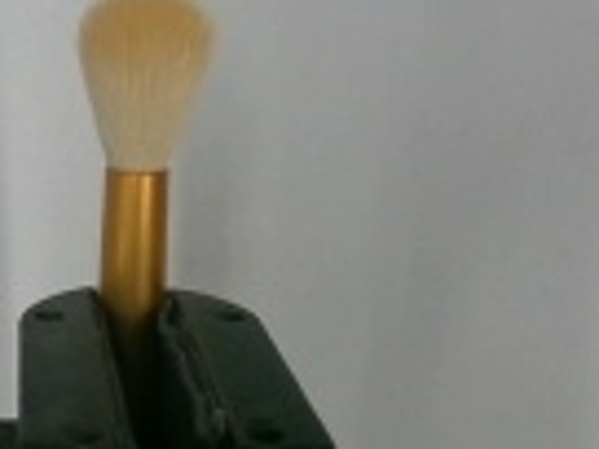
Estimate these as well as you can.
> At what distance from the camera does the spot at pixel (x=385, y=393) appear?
~16.0 cm
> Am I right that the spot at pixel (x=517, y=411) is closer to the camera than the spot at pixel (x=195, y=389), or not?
no
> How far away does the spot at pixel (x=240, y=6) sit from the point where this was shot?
~14.4 cm
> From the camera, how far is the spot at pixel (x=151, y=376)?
~9.0 cm
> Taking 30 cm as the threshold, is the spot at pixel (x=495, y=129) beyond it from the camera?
no
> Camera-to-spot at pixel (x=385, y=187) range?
~15.5 cm
